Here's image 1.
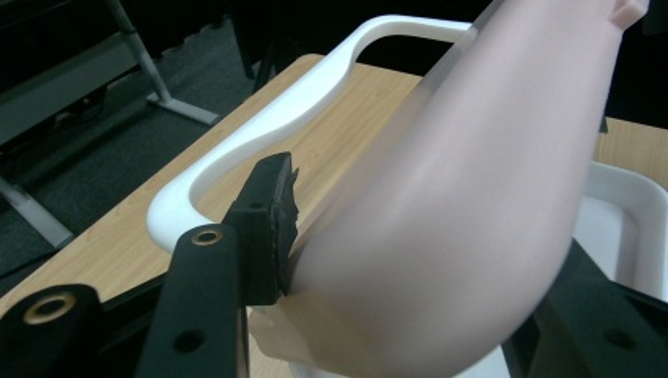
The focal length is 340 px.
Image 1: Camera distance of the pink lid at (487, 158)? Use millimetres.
72 mm.
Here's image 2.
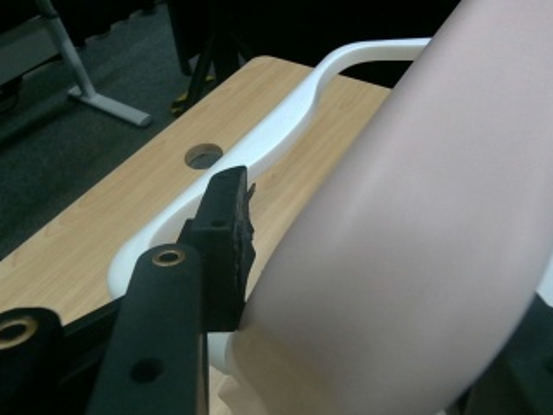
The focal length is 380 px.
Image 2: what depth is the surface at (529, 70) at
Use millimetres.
78 mm.
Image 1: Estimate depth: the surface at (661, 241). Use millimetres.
193 mm.
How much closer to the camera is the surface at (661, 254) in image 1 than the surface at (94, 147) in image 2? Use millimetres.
1323 mm.
